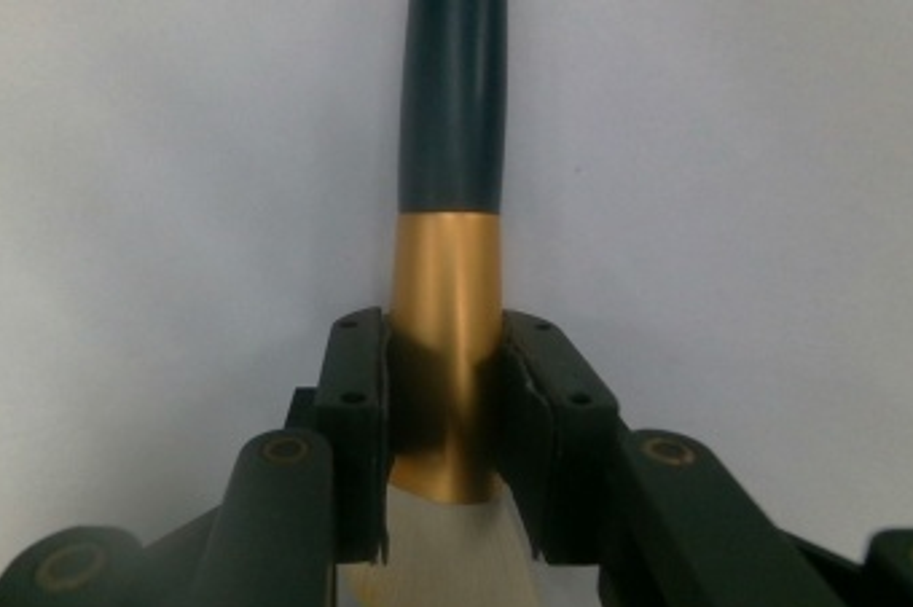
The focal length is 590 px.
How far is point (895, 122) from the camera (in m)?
0.099
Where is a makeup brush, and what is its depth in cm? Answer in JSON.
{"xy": [449, 592], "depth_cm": 8.1}
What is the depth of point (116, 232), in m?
0.109
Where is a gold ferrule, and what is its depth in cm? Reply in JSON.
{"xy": [447, 320], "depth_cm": 8.2}
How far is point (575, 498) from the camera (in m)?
0.070
